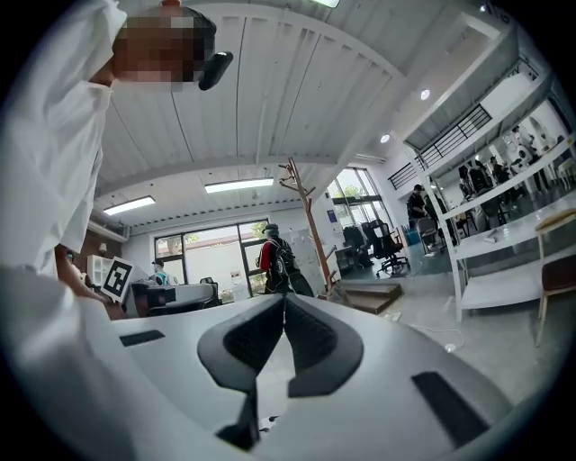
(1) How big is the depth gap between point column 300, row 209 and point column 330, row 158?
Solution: 5.5 feet
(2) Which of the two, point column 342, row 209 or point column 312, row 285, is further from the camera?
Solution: point column 342, row 209
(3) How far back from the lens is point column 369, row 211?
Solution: 18.3 feet
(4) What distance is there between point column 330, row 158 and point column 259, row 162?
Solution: 5.0 feet
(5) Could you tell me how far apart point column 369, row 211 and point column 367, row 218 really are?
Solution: 1.5 feet
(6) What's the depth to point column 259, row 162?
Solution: 6.9 feet
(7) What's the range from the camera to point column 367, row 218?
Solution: 17.7 feet
